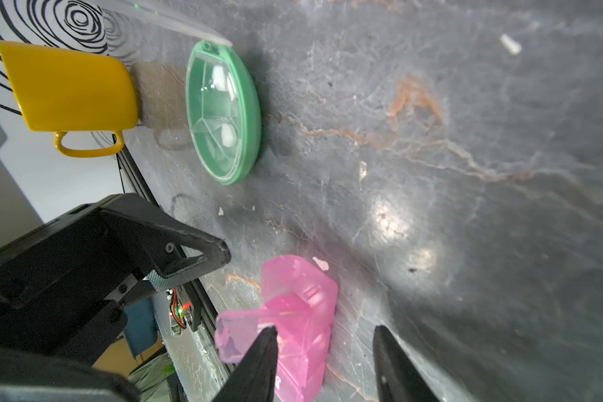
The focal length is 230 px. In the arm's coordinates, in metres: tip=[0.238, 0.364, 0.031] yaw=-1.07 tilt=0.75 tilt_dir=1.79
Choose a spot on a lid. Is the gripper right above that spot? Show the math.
Lid: pixel (221, 93)
Where the gripper would land: (357, 307)
Offset right in the image ≈ -0.093 m
Offset up in the image ≈ 0.097 m
Image right, in the arm's axes = (cos(yaw), sin(yaw)) = (cos(-1.07), sin(-1.07)) = (0.480, -0.877)
Image up, in the arm's axes = (-sin(yaw), cos(yaw)) = (0.877, 0.480)
Move = offset right × image right + offset up × image up = -0.093 × (0.480, -0.877) + 0.097 × (0.877, 0.480) = (0.040, 0.128) m
Target = tip + move = (0.238, 0.364) + (0.040, 0.128) = (0.278, 0.492) m
Distance to move = √(0.040² + 0.128²) = 0.134 m
Lined up (within 0.02 m)? 0.134 ≥ 0.02, so no
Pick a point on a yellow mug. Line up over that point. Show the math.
Yellow mug: pixel (74, 91)
Where the gripper would land: (357, 307)
Offset right in the image ≈ -0.325 m
Offset up in the image ≈ 0.118 m
Image right, in the arm's axes = (cos(yaw), sin(yaw)) = (cos(-1.07), sin(-1.07)) = (0.480, -0.877)
Image up, in the arm's axes = (-sin(yaw), cos(yaw)) = (0.877, 0.480)
Move = offset right × image right + offset up × image up = -0.325 × (0.480, -0.877) + 0.118 × (0.877, 0.480) = (-0.053, 0.342) m
Target = tip + move = (0.238, 0.364) + (-0.053, 0.342) = (0.185, 0.706) m
Distance to move = √((-0.053)² + 0.342²) = 0.346 m
Lined up already (within 0.02 m)? 0.346 ≥ 0.02, so no
